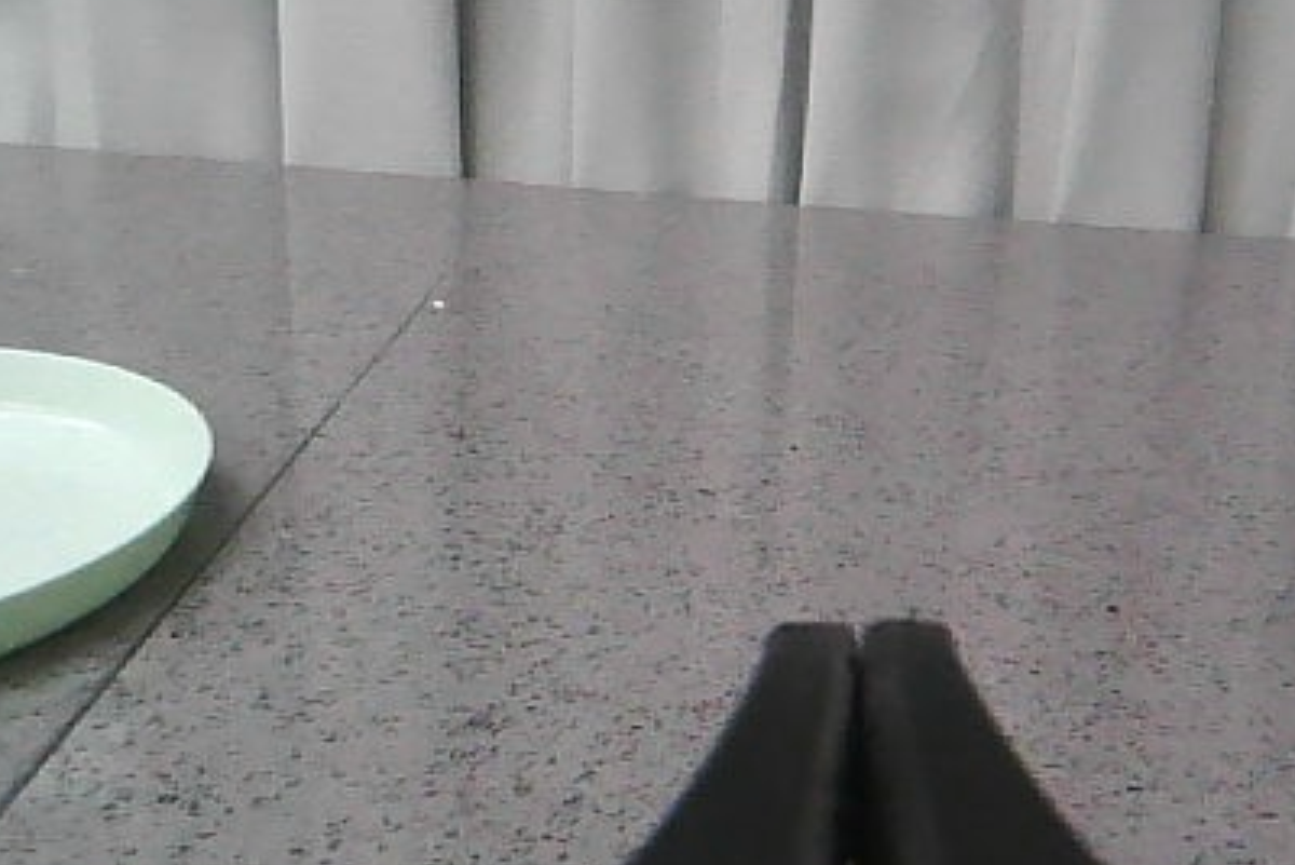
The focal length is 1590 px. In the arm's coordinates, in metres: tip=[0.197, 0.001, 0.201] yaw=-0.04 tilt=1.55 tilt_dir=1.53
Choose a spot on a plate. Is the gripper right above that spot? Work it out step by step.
Plate: at (4, 484)
Going straight down, the gripper lands: below the image
Offset right in the image ~ -0.225 m
Offset up in the image ~ 0.302 m
Image right, in the arm's axes = (cos(yaw), sin(yaw)) = (cos(-0.04), sin(-0.04)) = (0.999, -0.040)
Image up, in the arm's axes = (-sin(yaw), cos(yaw)) = (0.040, 0.999)
Move = offset right * image right + offset up * image up = -0.225 * (0.999, -0.040) + 0.302 * (0.040, 0.999) = (-0.213, 0.311) m
New position = tip + move = (0.197, 0.001) + (-0.213, 0.311) = (-0.016, 0.312) m
Distance to move = sqrt((-0.213)**2 + 0.311**2) = 0.377 m
Lined up (within 0.02 m)? 0.377 >= 0.02, so no
